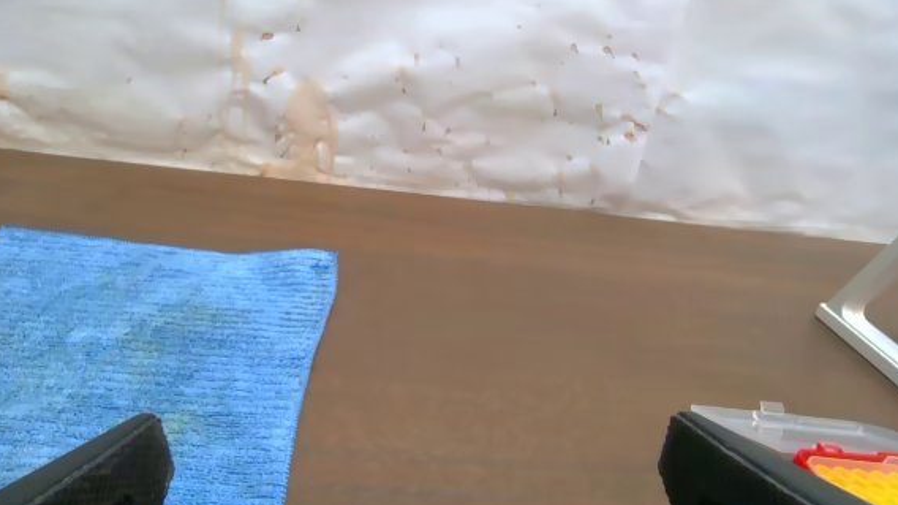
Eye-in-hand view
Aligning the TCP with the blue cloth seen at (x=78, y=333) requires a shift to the left.
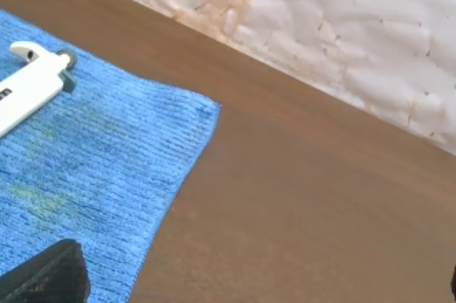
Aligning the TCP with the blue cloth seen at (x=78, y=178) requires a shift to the left.
